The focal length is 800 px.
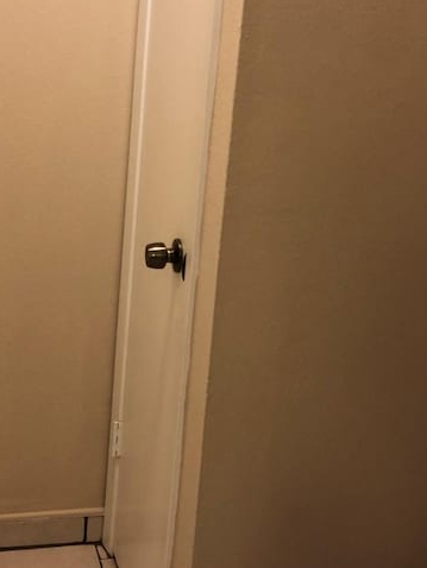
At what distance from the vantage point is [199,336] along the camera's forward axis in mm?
1386

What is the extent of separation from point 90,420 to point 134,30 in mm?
982

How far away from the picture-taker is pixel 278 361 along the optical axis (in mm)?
1387

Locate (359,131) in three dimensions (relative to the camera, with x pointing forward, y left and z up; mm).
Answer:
(1305, -237, 249)

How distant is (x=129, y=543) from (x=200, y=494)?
1.96 feet

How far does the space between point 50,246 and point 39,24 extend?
0.51 m

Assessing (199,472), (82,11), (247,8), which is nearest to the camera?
(247,8)

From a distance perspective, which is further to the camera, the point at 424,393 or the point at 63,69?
the point at 63,69

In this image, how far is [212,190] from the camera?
1.32 metres

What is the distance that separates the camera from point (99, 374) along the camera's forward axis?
2032 millimetres

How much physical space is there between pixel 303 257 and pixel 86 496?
1.11 metres

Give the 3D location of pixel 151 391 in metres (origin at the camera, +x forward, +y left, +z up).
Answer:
(1.71, 0.13, -0.23)

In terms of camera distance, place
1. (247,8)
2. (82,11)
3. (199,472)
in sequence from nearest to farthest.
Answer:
(247,8), (199,472), (82,11)

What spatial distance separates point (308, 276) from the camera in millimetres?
1357

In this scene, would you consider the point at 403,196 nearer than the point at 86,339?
Yes

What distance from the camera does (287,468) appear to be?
1.46m

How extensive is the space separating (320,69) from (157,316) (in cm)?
64

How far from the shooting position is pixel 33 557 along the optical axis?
2.08 m

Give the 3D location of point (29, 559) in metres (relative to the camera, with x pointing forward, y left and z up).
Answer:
(2.08, 0.48, -0.72)

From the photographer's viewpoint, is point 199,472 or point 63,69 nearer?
point 199,472

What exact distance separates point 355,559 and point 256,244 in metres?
0.68

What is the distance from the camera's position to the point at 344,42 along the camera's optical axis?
125 centimetres

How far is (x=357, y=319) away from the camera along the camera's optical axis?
1409 millimetres
